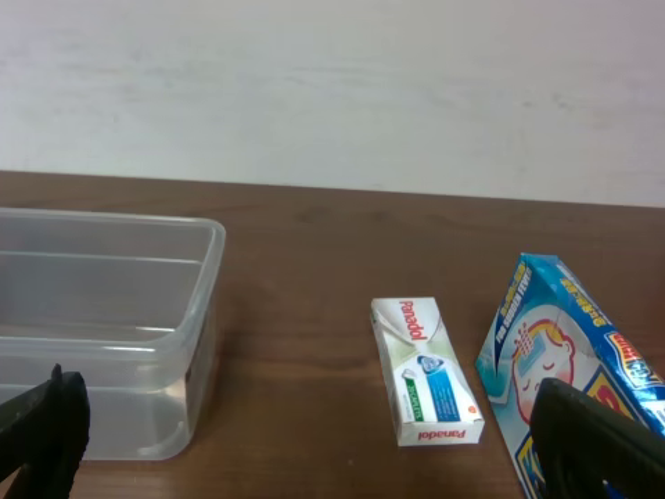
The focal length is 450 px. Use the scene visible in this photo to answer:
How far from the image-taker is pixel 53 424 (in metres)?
0.080

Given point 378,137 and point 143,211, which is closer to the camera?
point 143,211

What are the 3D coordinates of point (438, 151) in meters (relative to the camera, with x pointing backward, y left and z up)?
(-0.599, -0.138, 0.129)

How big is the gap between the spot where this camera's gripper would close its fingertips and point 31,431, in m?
0.051

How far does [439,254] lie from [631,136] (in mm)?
330

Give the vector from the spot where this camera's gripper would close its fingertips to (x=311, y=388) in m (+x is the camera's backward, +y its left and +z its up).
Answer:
(-0.222, 0.010, -0.064)

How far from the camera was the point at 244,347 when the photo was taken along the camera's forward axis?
346mm

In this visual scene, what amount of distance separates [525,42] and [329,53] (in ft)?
0.756

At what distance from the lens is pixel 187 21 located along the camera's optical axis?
50.3cm

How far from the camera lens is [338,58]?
53.3 centimetres

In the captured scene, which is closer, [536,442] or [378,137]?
[536,442]

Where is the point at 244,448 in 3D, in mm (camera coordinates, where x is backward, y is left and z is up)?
(-271, 54, -121)

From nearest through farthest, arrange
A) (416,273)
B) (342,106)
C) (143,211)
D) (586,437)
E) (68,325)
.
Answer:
(586,437) < (68,325) < (416,273) < (143,211) < (342,106)

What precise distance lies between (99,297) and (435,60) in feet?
1.473

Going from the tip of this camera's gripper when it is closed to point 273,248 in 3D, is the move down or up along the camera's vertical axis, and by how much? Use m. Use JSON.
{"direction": "up", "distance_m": 0.035}

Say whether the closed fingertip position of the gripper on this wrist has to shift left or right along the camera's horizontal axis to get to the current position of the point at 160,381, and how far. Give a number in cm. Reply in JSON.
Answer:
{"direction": "left", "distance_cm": 8.1}

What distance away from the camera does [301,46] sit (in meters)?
0.524

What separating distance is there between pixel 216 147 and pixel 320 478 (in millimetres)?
443

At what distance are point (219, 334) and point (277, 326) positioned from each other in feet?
0.156

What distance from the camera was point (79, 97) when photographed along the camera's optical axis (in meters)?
0.542

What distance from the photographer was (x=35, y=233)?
30.5 cm

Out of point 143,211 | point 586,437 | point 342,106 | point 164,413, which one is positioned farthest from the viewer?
point 342,106

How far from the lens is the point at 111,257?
0.316 meters

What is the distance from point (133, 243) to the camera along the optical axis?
12.25 inches

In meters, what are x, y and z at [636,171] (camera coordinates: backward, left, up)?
(-0.624, -0.410, 0.106)

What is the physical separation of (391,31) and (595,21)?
9.16 inches
